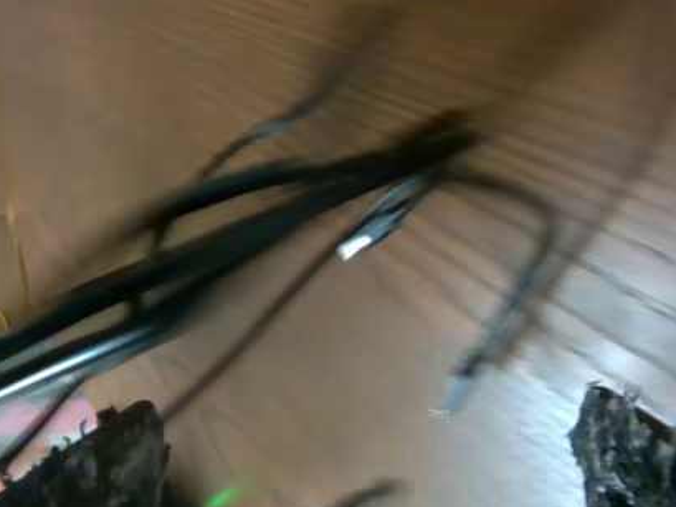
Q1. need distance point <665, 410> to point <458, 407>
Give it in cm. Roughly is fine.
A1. 9 centimeters

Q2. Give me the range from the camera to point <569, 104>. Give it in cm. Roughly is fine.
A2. 17 centimeters

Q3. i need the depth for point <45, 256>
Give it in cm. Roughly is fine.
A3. 77 centimeters

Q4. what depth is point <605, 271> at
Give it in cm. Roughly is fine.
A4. 17 centimeters

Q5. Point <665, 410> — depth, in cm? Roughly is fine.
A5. 17 centimeters

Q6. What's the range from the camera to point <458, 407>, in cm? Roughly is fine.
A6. 24 centimeters

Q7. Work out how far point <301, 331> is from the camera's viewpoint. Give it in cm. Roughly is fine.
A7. 32 centimeters

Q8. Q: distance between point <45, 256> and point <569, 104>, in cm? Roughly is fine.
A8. 78 centimeters

